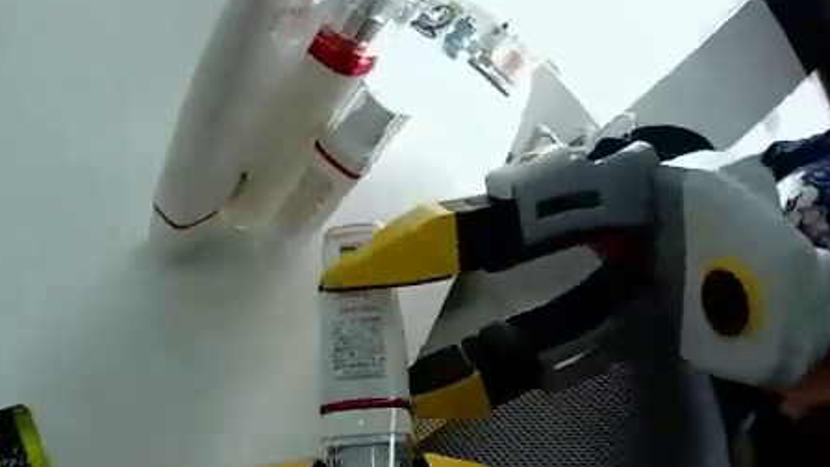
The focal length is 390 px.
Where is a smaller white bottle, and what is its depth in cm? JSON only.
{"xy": [345, 152], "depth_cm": 17.5}
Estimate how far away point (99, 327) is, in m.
0.154
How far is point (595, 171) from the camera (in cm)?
11.5
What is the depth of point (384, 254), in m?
0.123
